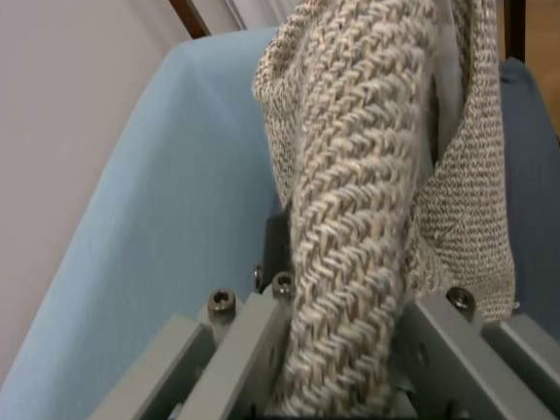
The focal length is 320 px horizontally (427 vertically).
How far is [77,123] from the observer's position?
2.087 ft

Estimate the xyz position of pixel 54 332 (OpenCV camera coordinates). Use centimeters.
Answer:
(-32.6, 13.3, 45.6)

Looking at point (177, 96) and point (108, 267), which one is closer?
point (108, 267)

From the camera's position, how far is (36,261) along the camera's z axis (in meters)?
0.546

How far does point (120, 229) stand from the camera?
53.7 centimetres

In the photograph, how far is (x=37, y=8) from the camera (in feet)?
1.969

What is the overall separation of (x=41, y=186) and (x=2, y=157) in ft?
0.205

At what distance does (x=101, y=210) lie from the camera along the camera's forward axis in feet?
1.822

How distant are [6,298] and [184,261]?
0.904 ft

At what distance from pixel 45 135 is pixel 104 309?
0.946ft

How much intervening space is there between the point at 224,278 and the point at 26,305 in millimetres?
340

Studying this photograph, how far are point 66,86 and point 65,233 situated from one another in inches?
8.73

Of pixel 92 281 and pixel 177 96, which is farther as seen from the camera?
pixel 177 96

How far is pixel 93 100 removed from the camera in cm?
67.4

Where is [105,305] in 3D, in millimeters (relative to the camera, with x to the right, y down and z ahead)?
(-269, 111, 487)

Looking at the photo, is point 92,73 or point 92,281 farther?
point 92,73

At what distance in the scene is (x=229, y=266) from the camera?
2.327 ft

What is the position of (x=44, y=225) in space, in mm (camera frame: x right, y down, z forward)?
(-420, 20, 564)

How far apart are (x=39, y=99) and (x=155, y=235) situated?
286 millimetres

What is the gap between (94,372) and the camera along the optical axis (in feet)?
1.490

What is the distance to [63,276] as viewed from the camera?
501mm
